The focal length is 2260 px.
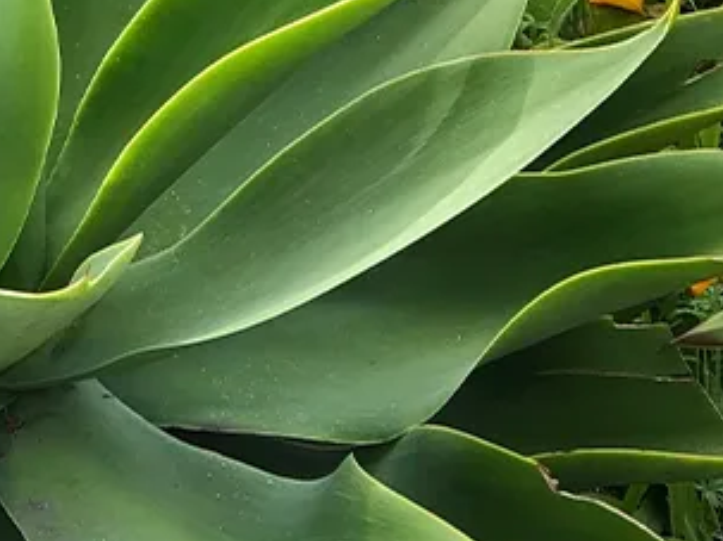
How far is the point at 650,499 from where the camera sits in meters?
2.23

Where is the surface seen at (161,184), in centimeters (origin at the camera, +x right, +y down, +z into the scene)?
(-16, -7, 180)

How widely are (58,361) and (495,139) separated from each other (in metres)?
0.39

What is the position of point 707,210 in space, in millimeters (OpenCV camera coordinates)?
(270, -48, 1839)

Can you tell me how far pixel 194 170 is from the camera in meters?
1.89

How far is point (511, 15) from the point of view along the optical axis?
1929mm

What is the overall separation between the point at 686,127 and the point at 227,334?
46 centimetres

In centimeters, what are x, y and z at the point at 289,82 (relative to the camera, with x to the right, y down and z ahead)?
(-6, -16, 192)

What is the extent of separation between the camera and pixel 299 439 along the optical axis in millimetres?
1785

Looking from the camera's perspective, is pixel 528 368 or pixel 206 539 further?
pixel 528 368

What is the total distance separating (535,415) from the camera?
197 cm

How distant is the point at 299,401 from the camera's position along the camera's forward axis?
177cm

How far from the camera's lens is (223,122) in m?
1.77

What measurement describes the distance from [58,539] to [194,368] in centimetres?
23

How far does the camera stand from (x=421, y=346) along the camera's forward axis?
5.92 feet

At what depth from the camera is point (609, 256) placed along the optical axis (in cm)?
186

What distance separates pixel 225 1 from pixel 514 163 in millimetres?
330

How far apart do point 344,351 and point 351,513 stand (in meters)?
0.24

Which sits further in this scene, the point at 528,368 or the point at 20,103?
the point at 528,368

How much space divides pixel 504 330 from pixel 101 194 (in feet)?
1.06
